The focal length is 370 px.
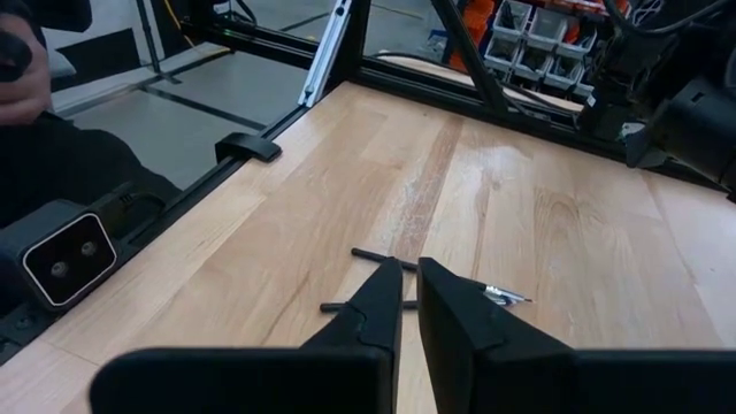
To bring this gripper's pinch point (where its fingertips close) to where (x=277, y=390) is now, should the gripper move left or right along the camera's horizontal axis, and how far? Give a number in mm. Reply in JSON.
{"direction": "left", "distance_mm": 19}

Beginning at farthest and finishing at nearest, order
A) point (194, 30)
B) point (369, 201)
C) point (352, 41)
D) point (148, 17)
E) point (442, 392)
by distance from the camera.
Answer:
point (148, 17)
point (194, 30)
point (352, 41)
point (369, 201)
point (442, 392)

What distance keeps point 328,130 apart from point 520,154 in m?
0.23

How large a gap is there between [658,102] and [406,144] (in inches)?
9.25

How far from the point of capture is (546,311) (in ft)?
0.89

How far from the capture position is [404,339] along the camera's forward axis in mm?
234

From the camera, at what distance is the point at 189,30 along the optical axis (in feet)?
1.87

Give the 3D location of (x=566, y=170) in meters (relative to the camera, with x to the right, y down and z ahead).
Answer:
(0.231, -0.044, 0.434)

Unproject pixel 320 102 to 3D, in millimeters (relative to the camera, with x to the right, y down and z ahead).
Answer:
(-63, -134, 471)

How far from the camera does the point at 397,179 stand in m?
0.37

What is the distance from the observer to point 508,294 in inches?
10.87

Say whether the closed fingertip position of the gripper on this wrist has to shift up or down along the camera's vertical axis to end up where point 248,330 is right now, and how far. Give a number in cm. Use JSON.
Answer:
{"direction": "down", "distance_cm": 5.5}

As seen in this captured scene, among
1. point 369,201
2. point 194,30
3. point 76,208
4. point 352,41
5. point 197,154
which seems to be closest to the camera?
point 76,208

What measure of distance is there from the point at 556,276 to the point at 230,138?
1.053ft

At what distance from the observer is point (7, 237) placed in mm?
185

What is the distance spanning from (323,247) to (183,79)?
2425 millimetres

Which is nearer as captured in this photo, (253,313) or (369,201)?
(253,313)

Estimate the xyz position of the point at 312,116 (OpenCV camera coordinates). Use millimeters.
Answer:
(-69, -109, 439)

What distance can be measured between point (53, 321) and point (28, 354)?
0.064ft

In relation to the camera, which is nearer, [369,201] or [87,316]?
[87,316]

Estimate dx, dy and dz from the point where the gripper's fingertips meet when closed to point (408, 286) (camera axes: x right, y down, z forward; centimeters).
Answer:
(1.7, 3.8, 15.9)

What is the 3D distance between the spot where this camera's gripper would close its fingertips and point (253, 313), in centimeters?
15.6

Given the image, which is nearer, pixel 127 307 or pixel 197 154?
pixel 127 307

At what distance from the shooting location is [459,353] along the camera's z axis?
6.6cm

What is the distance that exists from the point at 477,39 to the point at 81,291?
7.416ft

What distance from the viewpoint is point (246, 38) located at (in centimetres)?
55.7

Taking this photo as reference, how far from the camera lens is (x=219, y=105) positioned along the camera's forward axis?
2.10 metres
